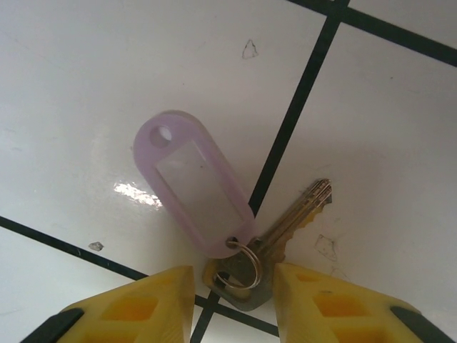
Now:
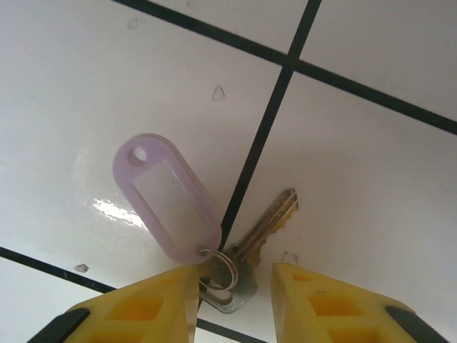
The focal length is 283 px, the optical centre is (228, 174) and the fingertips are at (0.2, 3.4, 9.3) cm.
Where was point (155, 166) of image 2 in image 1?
[181, 147]
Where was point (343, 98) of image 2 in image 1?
[398, 58]
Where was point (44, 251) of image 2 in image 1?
[57, 227]
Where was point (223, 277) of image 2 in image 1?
[244, 273]
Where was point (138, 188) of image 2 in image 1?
[162, 172]
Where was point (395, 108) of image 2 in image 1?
out of view
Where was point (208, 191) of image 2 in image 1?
[240, 178]
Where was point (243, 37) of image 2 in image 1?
out of view
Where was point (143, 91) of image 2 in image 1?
[166, 57]
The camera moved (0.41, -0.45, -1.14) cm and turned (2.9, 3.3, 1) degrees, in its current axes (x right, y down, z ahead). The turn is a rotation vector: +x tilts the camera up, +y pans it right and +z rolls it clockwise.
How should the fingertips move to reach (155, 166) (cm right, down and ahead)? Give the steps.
Match in image 1: (181, 147)
Lens distortion: small
Without the rotation = (181, 147) rotated by (-2.9, -3.3, -1) degrees = (164, 162)
Parallax in x = 164 - 155 = 9 px, too small to triangulate
Depth by eye: about 9.8 cm
Right of the camera = (x - centre x) * depth / focal length = (155 - 228) * 9.8 / 283 = -2.5 cm
Down from the camera = (y - centre y) * depth / focal length = (166 - 174) * 9.8 / 283 = -0.3 cm
Offset = (right, down, depth) - fingertips = (-2.5, -0.3, 9.8) - (0.2, 3.4, 9.3) = (-2.7, -3.7, 0.5) cm
Between the fingers? no
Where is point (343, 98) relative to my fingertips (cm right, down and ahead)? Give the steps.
Match in image 1: (398, 58)
Lens distortion: small
Without the rotation = (398, 58) rotated by (-2.9, -3.3, -1) degrees = (372, 75)
Parallax in x = 372 - 343 = 29 px
Pixels from centre = 372 - 228 = 144 px
Depth = (focal length * move right - pixels from centre * move ahead) / parallax = (283 * 0.41 - 144 * (-1.14)) / 29 = (116.03 - (-164.16)) / 29 = 280.19 / 29 = 9.7 cm
Right of the camera = (x - centre x) * depth / focal length = (343 - 228) * 9.7 / 283 = 3.9 cm
Down from the camera = (y - centre y) * depth / focal length = (98 - 174) * 9.7 / 283 = -2.6 cm
Offset = (right, down, depth) - fingertips = (3.9, -2.6, 9.7) - (0.2, 3.4, 9.3) = (3.7, -6.0, 0.4) cm
Between the fingers? no
